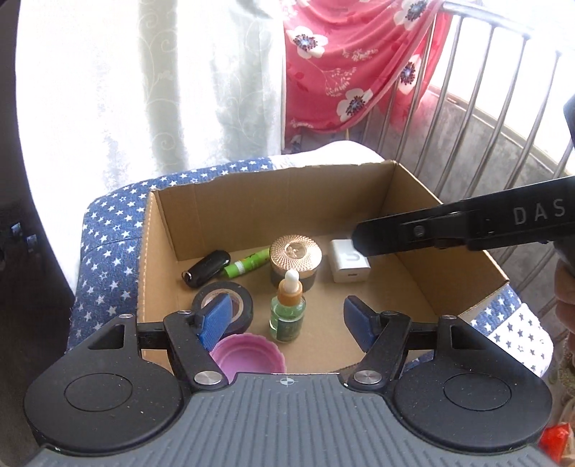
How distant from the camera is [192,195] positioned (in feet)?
0.946

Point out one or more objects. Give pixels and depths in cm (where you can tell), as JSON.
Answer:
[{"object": "green dropper bottle", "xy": [288, 309], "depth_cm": 22.8}, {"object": "rose-gold lidded jar", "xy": [294, 262], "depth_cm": 28.3}, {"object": "pink lid", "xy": [248, 355], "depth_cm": 24.3}, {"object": "white charger", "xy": [349, 266], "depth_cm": 31.1}, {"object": "open cardboard box", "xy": [161, 252]}, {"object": "black key fob", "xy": [206, 268], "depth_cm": 30.7}]

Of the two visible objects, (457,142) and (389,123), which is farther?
(389,123)

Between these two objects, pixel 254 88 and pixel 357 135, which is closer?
pixel 254 88

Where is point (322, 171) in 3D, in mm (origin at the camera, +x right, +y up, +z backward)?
(42, 80, -322)

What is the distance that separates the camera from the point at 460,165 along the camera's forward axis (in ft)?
3.147

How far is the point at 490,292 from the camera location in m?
0.207

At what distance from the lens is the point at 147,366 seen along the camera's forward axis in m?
0.060

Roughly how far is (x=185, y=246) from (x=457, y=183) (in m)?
1.124

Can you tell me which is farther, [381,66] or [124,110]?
[381,66]

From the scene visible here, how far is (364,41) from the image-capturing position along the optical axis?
0.985 m

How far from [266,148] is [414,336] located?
3.899 feet

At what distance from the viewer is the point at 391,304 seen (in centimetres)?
30.3

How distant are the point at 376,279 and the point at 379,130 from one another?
4.077 ft

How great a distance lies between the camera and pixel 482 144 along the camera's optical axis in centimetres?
82.8

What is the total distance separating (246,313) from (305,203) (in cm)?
16.1

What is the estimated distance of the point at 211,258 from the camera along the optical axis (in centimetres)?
31.6

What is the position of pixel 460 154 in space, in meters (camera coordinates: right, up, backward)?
(0.733, 0.351, -0.940)
